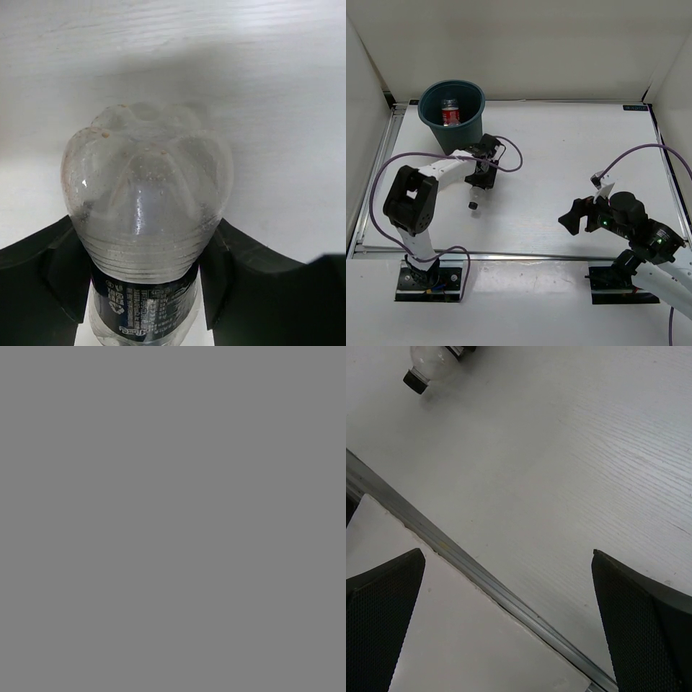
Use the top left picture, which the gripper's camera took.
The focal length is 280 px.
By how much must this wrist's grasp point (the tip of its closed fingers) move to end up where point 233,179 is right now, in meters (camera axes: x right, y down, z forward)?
(0.048, -0.015, 0.014)

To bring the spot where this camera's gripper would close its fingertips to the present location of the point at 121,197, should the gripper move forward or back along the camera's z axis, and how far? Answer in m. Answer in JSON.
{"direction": "back", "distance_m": 0.042}

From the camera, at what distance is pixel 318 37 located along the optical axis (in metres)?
0.124

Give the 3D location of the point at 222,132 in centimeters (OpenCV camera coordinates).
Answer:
(2.6, -2.1, 14.9)

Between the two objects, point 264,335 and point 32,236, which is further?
point 32,236

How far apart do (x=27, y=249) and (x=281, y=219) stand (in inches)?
5.64

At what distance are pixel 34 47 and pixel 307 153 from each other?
149 millimetres

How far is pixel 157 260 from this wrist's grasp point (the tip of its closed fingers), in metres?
0.051

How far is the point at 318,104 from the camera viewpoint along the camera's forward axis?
0.138 metres

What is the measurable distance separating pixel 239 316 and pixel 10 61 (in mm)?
153

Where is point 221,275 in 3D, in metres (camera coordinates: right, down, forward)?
(0.013, 0.027, 0.075)

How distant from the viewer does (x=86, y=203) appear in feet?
0.369

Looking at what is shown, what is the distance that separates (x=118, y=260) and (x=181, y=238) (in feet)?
0.079

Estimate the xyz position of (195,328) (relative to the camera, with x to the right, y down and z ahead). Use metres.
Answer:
(0.019, 0.131, 0.237)

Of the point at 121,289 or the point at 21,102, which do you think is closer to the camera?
the point at 121,289

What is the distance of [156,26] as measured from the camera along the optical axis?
127 mm

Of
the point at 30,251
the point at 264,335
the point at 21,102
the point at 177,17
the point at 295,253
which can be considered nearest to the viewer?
the point at 264,335

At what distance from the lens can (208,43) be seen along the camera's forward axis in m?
0.129

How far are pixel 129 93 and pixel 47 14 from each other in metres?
0.052

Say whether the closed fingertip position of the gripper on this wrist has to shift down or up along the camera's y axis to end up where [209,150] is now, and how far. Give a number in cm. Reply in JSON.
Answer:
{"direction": "up", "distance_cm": 3.0}

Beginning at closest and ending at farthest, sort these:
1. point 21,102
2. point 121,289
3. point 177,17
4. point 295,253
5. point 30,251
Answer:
point 30,251
point 121,289
point 177,17
point 21,102
point 295,253

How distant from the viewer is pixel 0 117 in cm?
15.6

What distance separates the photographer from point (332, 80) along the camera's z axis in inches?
5.21

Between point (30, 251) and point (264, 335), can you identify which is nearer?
point (264, 335)

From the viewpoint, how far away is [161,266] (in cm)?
10.1

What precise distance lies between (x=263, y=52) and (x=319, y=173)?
0.236ft

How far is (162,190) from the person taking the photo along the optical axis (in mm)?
108
